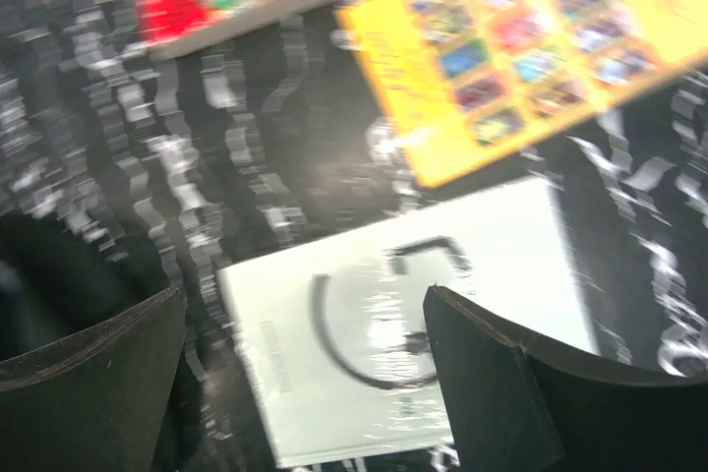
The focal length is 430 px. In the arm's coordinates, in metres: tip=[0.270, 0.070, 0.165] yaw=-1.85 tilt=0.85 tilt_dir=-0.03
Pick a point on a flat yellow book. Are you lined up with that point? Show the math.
Flat yellow book: at (523, 69)
Where the gripper would land if lowered straight down: (354, 253)
Offset right in the picture ≈ 0.103 m
Offset up in the picture ≈ 0.114 m
Picture right, in the arm's axes = (cos(yaw), sin(yaw)) = (cos(-1.85), sin(-1.85)) = (-0.276, -0.961)
Picture up, in the arm's axes = (-sin(yaw), cos(yaw)) = (0.961, -0.276)
Move = offset right × picture right + offset up × picture up = 0.103 × (-0.276, -0.961) + 0.114 × (0.961, -0.276) = (0.081, -0.130) m
Goal = tip + move = (0.270, 0.070) + (0.081, -0.130) = (0.351, -0.060) m
Length of the move = √(0.081² + (-0.130)²) = 0.153 m
Lined up (within 0.02 m)? 0.153 ≥ 0.02, so no
